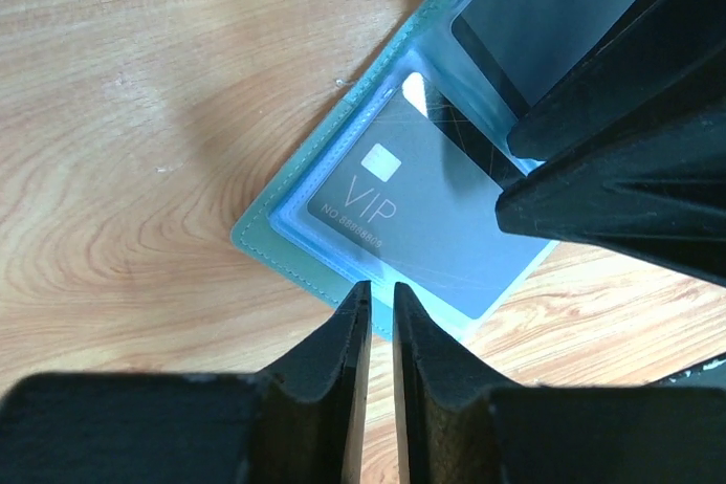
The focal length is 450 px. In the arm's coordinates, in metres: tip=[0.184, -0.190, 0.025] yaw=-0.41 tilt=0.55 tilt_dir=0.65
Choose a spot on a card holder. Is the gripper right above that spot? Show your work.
Card holder: pixel (372, 211)
Going straight down, the gripper lands at: (371, 273)
Error right in the picture ≈ 0.001 m
Error up in the picture ≈ 0.023 m
Picture right, in the arm's axes = (cos(yaw), sin(yaw)) = (cos(-0.41), sin(-0.41)) = (0.917, -0.399)
Picture up, in the arm's axes = (-sin(yaw), cos(yaw)) = (0.399, 0.917)
Move = error right × picture right + error up × picture up = 0.001 × (0.917, -0.399) + 0.023 × (0.399, 0.917) = (0.010, 0.021) m
Goal = tip + move = (0.184, -0.190) + (0.010, 0.021) = (0.194, -0.169) m
Distance to move = √(0.010² + 0.021²) = 0.023 m
Lined up (within 0.02 m)? 0.023 ≥ 0.02, so no
